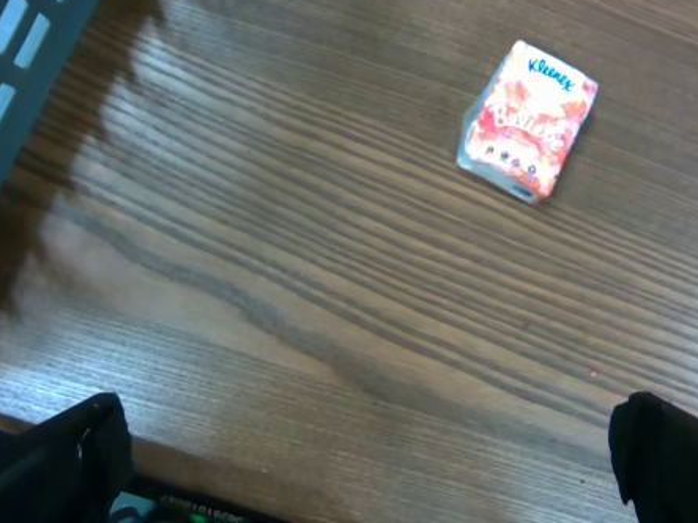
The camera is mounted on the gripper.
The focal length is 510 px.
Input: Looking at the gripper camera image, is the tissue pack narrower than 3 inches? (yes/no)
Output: yes
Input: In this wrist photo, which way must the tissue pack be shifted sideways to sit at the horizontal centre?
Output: left
